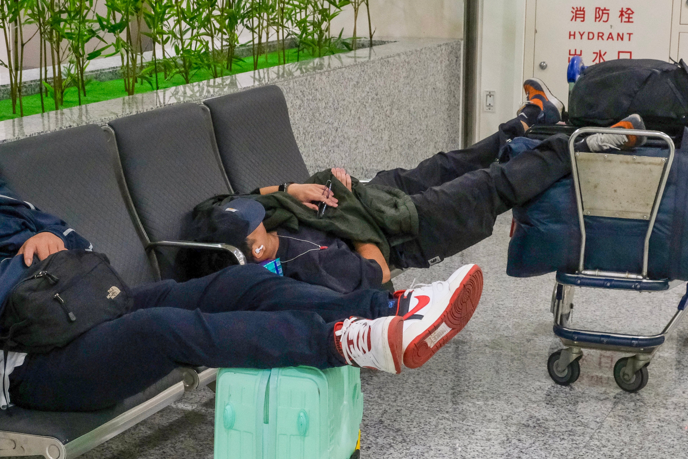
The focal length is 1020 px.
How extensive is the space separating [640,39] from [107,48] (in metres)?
2.80

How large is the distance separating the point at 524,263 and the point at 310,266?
2.25 feet

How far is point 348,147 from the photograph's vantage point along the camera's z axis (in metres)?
4.74

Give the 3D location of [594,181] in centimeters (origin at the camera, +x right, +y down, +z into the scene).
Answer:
(74, -14, 306)

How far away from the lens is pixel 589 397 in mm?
3196

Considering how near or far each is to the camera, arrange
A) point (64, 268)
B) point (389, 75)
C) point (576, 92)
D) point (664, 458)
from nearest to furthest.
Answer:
point (64, 268), point (664, 458), point (576, 92), point (389, 75)

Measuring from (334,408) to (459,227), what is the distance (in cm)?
131

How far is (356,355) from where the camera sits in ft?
6.56

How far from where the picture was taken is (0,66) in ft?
15.4

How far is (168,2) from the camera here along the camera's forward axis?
386 centimetres

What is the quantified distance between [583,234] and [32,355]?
1.67m

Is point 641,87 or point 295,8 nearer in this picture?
point 641,87

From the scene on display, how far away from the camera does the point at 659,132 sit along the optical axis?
3028mm

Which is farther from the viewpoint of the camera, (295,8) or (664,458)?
(295,8)

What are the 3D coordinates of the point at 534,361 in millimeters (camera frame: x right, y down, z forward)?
(652, 453, 3493)

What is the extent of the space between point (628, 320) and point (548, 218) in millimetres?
872

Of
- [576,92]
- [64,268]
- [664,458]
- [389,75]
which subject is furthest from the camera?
[389,75]

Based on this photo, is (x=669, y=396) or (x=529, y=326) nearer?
(x=669, y=396)

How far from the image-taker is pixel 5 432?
82.8 inches

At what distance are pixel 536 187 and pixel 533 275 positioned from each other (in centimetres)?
29

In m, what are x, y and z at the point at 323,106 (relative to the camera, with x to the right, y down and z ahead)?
(-0.09, -0.53, 4.46)

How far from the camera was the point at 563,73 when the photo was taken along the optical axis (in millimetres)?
5460

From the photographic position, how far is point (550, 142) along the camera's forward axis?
3111mm
